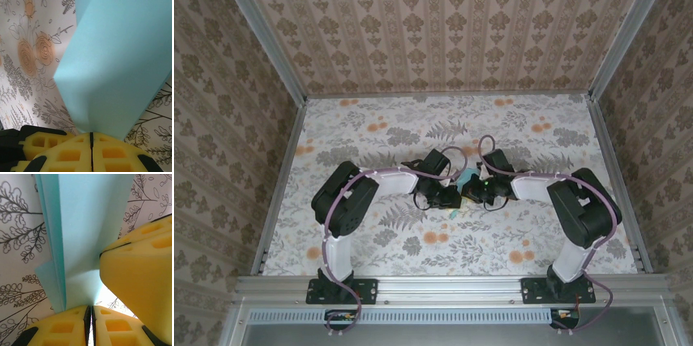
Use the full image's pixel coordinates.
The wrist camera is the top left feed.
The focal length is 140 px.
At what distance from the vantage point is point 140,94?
7.4 centimetres

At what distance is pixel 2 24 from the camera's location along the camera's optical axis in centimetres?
17.4

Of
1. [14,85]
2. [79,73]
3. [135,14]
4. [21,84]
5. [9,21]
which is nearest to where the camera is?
[135,14]

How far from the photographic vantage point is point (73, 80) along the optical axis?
9.9cm

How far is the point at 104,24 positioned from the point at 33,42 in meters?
0.085

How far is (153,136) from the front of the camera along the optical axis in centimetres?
7.6

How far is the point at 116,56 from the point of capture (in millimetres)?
76

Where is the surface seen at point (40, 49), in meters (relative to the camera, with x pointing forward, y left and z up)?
(0.130, 0.042, 0.033)

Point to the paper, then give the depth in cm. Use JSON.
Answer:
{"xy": [128, 53], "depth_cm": 7.1}

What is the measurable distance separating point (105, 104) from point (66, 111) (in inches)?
2.15

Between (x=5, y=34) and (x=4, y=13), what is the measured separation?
2.6 centimetres

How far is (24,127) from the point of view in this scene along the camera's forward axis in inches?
4.70

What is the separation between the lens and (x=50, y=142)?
0.115m

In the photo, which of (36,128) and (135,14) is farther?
(36,128)

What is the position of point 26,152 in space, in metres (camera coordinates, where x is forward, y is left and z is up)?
(0.102, 0.043, -0.048)

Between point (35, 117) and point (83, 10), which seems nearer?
point (83, 10)

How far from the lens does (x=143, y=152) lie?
0.064 metres

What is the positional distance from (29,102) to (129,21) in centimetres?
16.6
